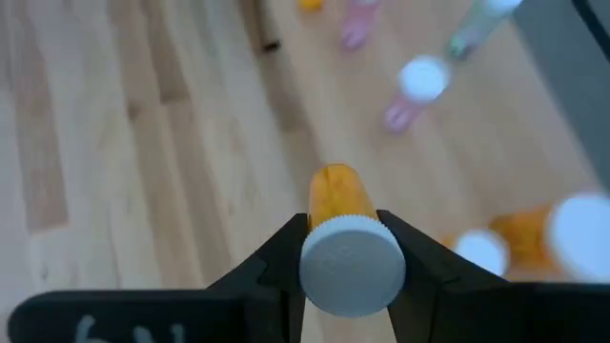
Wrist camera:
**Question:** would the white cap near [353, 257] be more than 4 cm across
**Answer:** no

